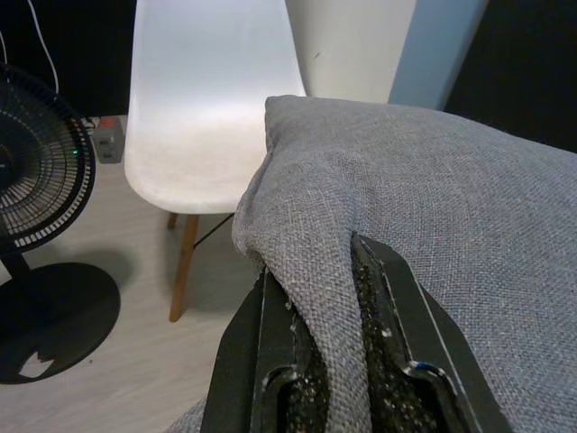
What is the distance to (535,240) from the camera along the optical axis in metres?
0.115

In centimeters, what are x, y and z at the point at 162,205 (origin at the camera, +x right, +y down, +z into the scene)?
(-22.7, -1.8, 65.2)

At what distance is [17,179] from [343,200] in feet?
2.462

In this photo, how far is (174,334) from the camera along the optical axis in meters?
0.909

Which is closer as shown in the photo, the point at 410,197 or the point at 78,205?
the point at 410,197

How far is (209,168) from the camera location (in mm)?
753

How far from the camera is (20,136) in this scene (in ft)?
2.124

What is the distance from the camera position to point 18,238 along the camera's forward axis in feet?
2.182

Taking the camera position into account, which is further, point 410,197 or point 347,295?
point 410,197

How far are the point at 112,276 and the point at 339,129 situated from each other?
101.2 centimetres

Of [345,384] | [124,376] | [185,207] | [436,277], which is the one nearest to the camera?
[345,384]

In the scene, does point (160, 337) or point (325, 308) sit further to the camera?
point (160, 337)

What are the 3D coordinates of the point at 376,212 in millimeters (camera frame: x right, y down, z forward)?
(27, -1, 118)

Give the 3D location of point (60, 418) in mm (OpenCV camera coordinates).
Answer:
(-484, 426, 774)

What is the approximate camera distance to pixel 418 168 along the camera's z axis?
14.2cm

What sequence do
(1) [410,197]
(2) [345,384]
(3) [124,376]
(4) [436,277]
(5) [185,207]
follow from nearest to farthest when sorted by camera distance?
(2) [345,384]
(4) [436,277]
(1) [410,197]
(5) [185,207]
(3) [124,376]

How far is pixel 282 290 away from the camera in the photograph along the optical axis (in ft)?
0.245

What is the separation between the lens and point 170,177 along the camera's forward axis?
71.3 centimetres

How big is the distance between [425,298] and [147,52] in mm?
923

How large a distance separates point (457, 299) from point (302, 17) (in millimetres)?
934

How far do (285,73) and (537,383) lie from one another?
93.3 centimetres

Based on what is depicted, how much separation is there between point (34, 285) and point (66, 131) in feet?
1.514

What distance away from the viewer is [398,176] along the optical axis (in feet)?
0.445
